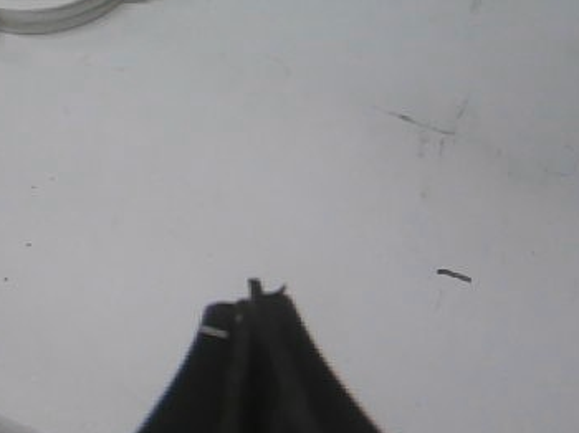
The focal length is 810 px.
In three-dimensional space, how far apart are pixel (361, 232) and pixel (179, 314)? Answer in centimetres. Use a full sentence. Between pixel (361, 232) and pixel (179, 314), the distance is 9 cm.
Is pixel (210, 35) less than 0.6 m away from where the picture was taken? yes
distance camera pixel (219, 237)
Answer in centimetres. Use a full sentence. The z-distance from the camera to pixel (219, 237) is 38 cm.
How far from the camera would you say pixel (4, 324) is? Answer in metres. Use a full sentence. Pixel (4, 324) has a depth from the camera of 0.35 m.
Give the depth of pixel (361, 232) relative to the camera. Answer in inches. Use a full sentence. Measured from the camera, pixel (361, 232) is 15 in away.
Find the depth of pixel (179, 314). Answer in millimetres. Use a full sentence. From where the picture was taken, pixel (179, 314) is about 364 mm away.
